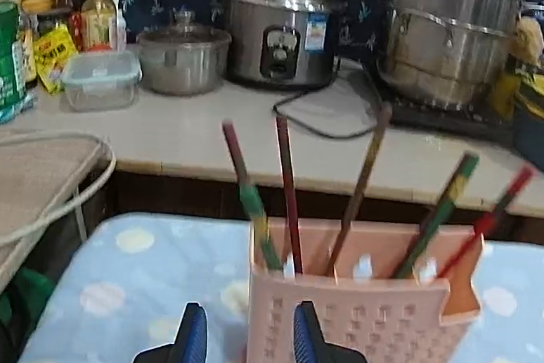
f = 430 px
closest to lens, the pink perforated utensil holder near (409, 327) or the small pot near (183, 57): the pink perforated utensil holder
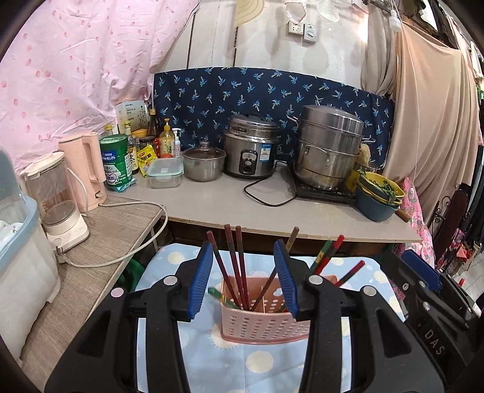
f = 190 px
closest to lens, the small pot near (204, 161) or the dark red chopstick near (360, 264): the dark red chopstick
